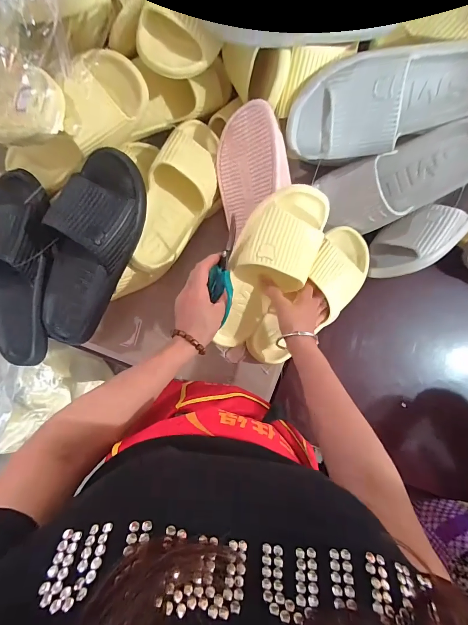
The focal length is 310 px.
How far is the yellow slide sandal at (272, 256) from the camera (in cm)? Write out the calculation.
Endpoints: (302, 184), (235, 346)
True size ≈ 25.1 cm
Size in the image = sqrt((302 - 235)^2 + (346 - 184)^2) = 175 px
Distance = focal length * true size / size in the image = 310 * 25.1 / 175 = 44.5 cm
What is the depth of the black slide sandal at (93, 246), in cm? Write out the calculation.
Endpoints: (131, 158), (46, 332)
True size ≈ 27.8 cm
Size in the image = sqrt((131 - 46)^2 + (332 - 158)^2) = 194 px
Distance = focal length * true size / size in the image = 310 * 27.8 / 194 = 44.4 cm
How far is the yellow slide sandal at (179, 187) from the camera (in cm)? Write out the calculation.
Endpoints: (195, 119), (166, 269)
True size ≈ 23.4 cm
Size in the image = sqrt((195 - 166)^2 + (269 - 119)^2) = 153 px
Distance = focal length * true size / size in the image = 310 * 23.4 / 153 = 47.4 cm
